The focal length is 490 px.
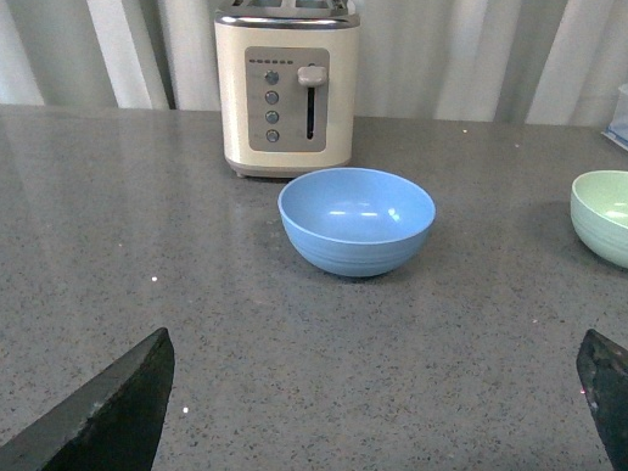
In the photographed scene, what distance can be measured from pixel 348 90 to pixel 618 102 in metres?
0.48

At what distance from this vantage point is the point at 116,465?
78 millimetres

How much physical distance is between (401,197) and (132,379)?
1.326 ft

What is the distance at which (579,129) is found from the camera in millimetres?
774

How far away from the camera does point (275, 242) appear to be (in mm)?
468

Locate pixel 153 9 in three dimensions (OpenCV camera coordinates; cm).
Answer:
(-24.2, -34.2, 74.2)

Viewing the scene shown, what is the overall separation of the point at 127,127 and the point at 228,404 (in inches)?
21.52

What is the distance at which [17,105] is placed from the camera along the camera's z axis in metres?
0.81

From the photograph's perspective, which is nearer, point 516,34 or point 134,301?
point 134,301

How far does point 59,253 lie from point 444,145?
1.679ft

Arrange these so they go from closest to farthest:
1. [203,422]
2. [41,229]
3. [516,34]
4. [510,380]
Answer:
[203,422]
[510,380]
[41,229]
[516,34]

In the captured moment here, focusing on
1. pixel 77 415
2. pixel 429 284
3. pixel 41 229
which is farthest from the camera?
pixel 41 229

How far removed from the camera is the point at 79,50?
0.77 m

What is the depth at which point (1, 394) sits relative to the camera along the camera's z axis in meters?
0.31

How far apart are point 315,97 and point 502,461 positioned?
1.246ft

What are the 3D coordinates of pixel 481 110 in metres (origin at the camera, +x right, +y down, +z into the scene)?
(0.269, -0.201, 0.776)

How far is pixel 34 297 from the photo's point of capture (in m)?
0.39

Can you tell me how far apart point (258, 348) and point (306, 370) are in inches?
1.56

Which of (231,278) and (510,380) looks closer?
(510,380)

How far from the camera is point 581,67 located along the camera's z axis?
0.74m

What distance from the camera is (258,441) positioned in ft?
0.93

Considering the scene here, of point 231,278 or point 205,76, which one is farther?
point 205,76

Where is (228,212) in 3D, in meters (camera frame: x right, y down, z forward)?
(-0.090, -0.024, 0.514)
